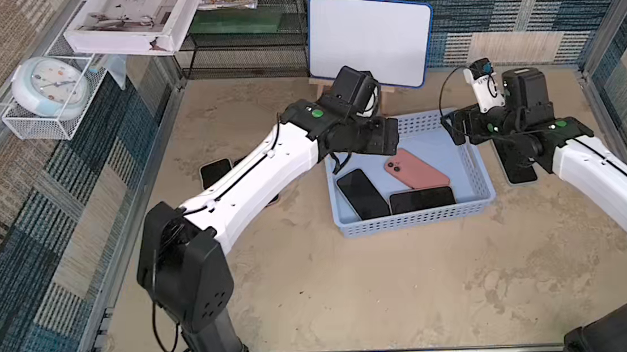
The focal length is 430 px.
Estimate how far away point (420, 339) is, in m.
0.799
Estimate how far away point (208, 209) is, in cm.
47.0
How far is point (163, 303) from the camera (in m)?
0.474
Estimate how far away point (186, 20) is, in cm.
79.7
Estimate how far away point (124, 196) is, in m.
1.004
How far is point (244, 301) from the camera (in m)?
0.841
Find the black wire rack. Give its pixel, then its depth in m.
(267, 39), 1.171 m
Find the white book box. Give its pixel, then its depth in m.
(147, 0), 0.767 m
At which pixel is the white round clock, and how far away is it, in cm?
(55, 89), 67.7 cm
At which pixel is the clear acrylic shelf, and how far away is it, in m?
(47, 128), 0.673 m
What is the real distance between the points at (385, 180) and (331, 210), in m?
0.180
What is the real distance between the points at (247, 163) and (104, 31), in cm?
39.7
